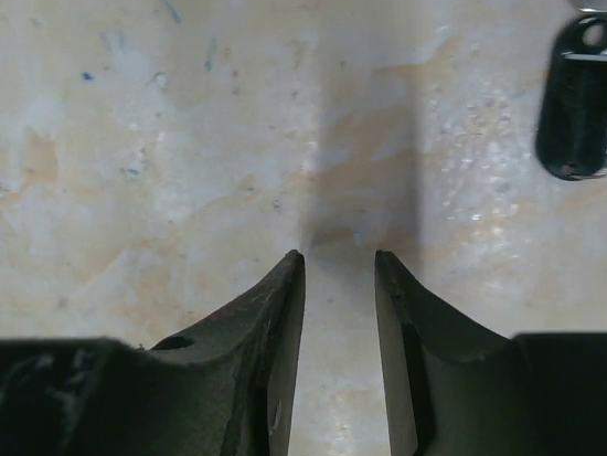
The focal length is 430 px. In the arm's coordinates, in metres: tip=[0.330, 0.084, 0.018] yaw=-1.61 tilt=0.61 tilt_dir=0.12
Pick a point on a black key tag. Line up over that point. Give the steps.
Black key tag: pixel (592, 60)
Going straight down, the gripper lands at: (344, 251)
Offset right in the picture ≈ 0.073 m
Offset up in the picture ≈ 0.066 m
Picture right, in the arm's axes = (cos(yaw), sin(yaw)) = (cos(-1.61), sin(-1.61)) = (-0.039, -0.999)
Picture up, in the arm's axes = (-sin(yaw), cos(yaw)) = (0.999, -0.039)
Move = offset right · picture right + offset up · picture up = 0.073 · (-0.039, -0.999) + 0.066 · (0.999, -0.039) = (0.063, -0.076) m
Target = tip + move = (0.330, 0.084) + (0.063, -0.076) = (0.393, 0.008) m
Length of the move = √(0.063² + (-0.076)²) = 0.099 m
Lined up before the move (within 0.02 m)? 0.099 ≥ 0.02, so no
